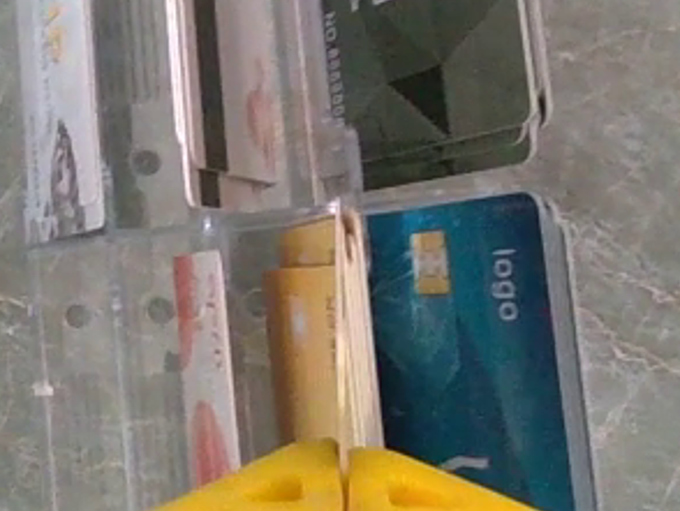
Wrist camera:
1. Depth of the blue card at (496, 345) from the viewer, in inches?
5.9 in
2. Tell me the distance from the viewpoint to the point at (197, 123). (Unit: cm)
15.0 cm
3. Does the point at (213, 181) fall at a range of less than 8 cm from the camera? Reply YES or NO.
NO
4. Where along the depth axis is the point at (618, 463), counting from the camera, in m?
0.257 m
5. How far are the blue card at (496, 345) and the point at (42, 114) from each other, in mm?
138 mm
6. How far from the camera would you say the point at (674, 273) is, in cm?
25.8 cm
